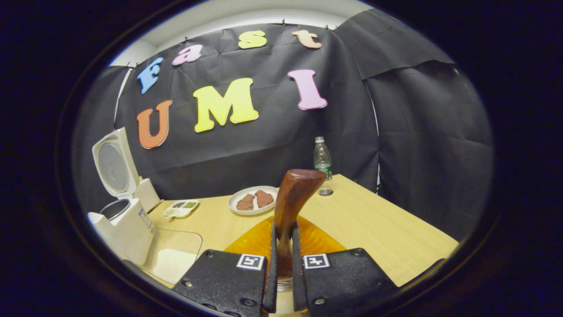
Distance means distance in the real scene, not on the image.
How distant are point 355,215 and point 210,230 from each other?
1.403 ft

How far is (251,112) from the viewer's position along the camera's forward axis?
677mm

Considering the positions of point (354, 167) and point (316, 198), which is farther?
point (354, 167)

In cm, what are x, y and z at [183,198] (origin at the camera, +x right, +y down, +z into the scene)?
(-58.3, 25.0, 65.2)

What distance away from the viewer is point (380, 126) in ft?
2.25

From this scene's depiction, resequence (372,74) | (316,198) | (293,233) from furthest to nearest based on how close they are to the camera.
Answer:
(372,74)
(316,198)
(293,233)

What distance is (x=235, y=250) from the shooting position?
0.08m

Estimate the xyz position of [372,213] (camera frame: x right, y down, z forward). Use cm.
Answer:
(25.4, 16.6, 30.8)

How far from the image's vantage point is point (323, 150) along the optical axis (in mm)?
459

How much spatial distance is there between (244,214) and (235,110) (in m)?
0.57

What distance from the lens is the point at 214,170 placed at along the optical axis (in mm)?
682

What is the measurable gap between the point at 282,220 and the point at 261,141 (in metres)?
0.63

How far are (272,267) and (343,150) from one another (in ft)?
2.64

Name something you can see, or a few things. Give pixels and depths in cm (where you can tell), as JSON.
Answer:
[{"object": "clear rice container", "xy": [169, 255]}, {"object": "dark brown wooden spoon", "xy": [293, 198], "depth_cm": 9.8}, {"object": "wooden table", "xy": [387, 229], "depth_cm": 22.7}]

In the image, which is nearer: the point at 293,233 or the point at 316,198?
the point at 293,233

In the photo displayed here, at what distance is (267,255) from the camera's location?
2.92 inches

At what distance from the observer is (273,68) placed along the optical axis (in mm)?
646

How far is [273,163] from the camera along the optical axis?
28.53 inches
